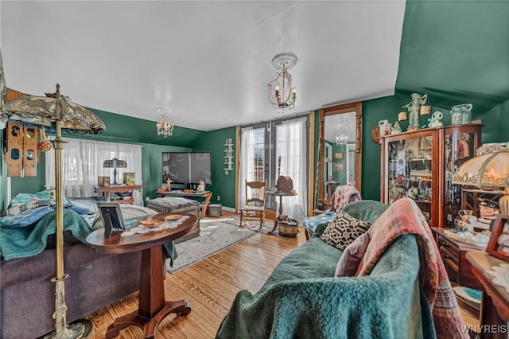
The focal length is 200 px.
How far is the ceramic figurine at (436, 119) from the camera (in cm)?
238.6
